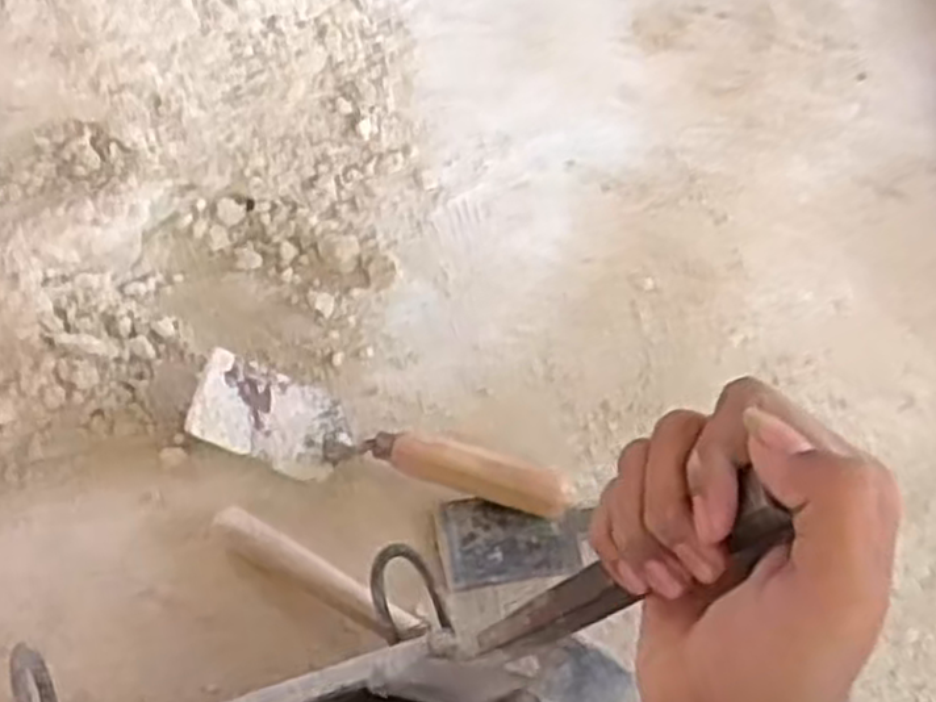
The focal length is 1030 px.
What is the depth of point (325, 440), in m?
0.70
